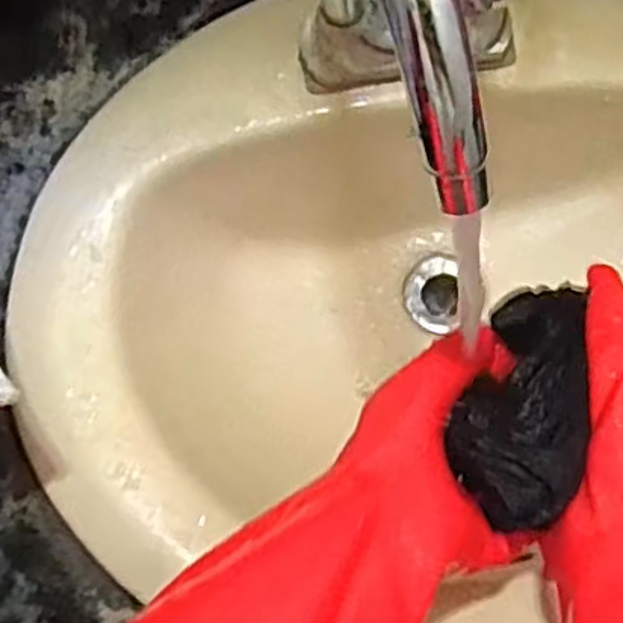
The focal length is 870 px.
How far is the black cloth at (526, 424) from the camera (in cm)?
42.2
